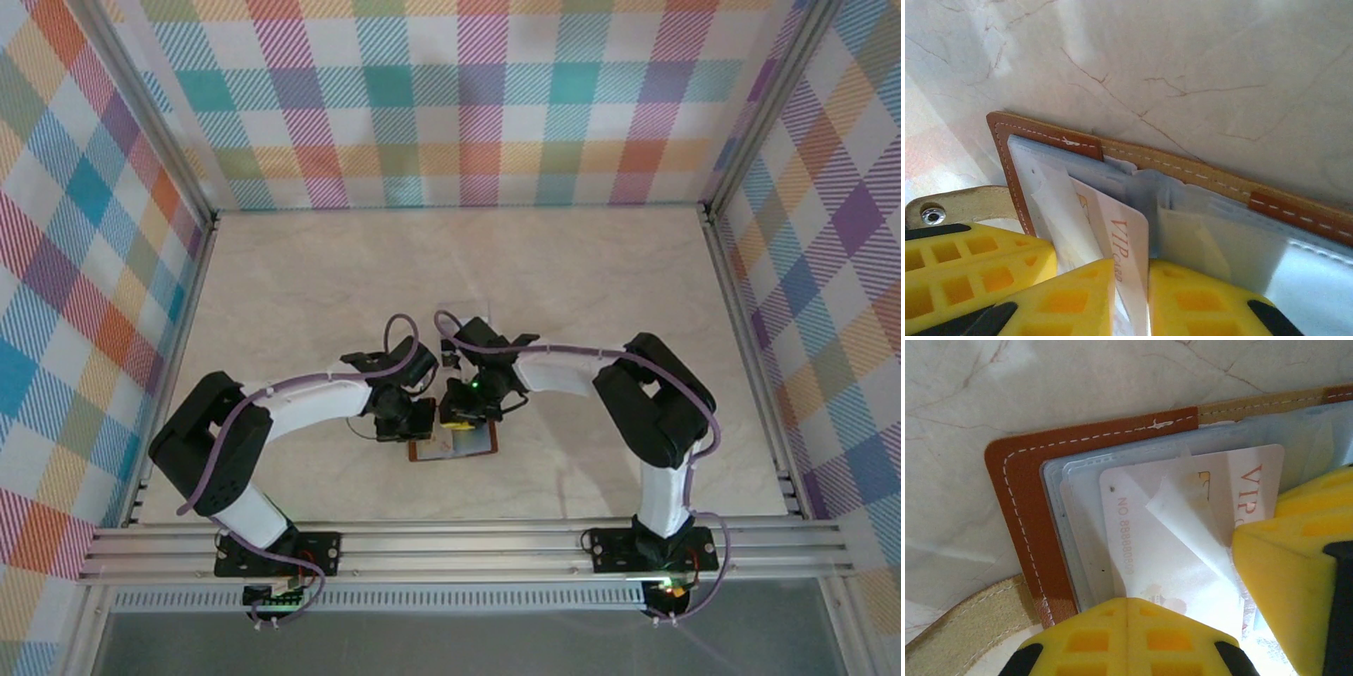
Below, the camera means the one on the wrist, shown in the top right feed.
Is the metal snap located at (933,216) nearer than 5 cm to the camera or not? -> No
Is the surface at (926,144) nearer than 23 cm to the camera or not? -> Yes
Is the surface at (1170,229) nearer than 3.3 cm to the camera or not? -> No
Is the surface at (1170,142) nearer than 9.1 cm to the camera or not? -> Yes
